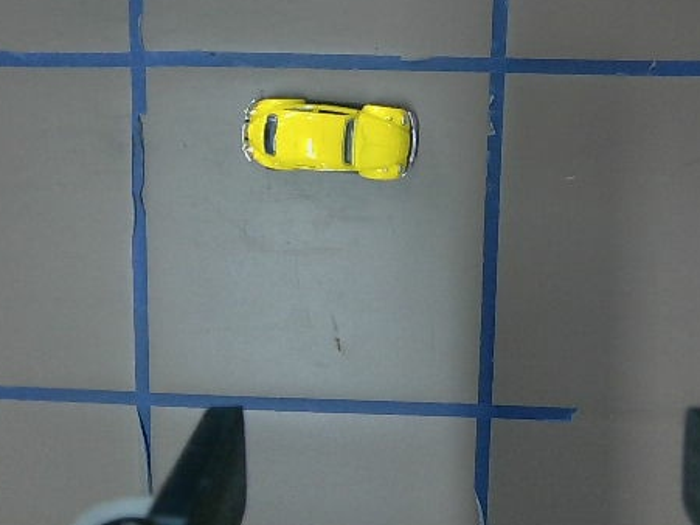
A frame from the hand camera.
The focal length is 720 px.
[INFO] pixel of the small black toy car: small black toy car not visible
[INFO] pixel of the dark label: not in this picture
